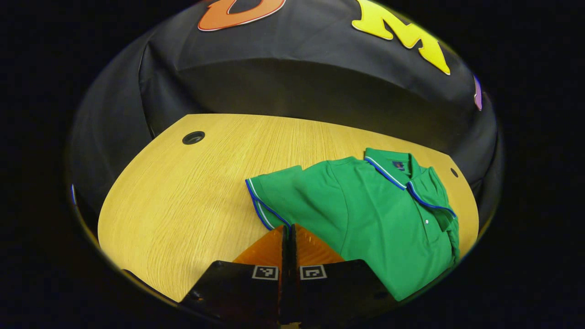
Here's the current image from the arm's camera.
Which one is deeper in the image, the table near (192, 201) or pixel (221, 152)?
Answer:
pixel (221, 152)
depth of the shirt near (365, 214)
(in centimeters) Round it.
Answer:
around 17 centimeters
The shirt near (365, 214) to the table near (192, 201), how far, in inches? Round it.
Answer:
around 9 inches
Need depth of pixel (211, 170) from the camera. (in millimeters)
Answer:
around 203 millimeters
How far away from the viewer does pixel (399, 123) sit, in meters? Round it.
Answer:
around 0.32 meters
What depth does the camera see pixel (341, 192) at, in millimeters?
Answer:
around 193 millimeters
